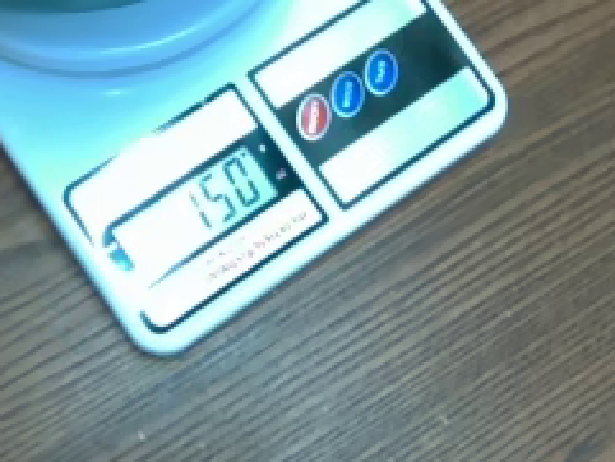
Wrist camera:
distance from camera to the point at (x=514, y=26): 12.6 in.
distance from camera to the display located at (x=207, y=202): 10.4 in.
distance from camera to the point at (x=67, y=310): 10.5 in.
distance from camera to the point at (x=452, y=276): 11.4 in.
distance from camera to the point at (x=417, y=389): 10.9 in.
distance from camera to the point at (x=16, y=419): 10.0 in.
